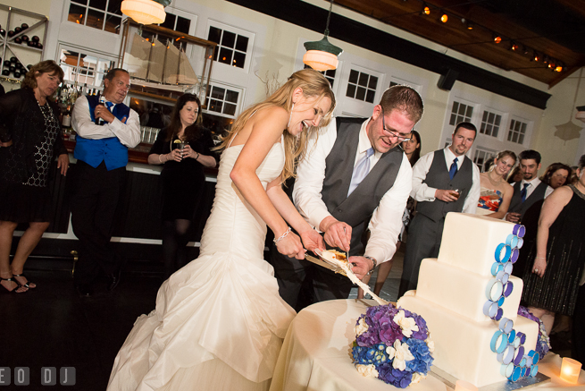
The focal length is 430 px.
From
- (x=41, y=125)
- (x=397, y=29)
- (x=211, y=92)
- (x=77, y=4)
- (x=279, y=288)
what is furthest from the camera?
(x=397, y=29)

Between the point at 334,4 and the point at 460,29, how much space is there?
8.57ft

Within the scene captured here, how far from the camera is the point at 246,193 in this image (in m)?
1.63

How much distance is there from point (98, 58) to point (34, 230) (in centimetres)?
331

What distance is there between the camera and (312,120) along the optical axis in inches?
75.6

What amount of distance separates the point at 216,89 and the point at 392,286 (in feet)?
12.7

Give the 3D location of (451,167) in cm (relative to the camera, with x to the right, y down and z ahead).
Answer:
(135, -23, 363)

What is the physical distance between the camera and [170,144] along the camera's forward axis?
3.44m

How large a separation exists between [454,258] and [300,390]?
0.65 meters

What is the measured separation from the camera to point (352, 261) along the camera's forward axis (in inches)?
74.7

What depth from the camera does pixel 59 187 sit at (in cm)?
363

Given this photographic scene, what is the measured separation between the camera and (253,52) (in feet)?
21.6

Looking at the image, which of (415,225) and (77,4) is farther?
(77,4)

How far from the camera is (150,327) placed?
5.78 ft

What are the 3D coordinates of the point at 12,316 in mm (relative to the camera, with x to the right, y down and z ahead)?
(-1780, 768, 2708)

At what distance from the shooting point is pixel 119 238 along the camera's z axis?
3.87 metres

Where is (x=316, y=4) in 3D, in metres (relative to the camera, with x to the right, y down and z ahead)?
(0.38, -3.03, 6.77)

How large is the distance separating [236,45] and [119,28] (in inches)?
65.6

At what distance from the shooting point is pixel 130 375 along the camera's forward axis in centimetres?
166

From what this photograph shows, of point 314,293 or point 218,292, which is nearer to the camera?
point 218,292

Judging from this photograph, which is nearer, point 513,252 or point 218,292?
point 513,252

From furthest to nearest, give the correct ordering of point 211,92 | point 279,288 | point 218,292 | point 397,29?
point 397,29 > point 211,92 > point 279,288 > point 218,292

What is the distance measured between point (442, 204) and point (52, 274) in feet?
10.8
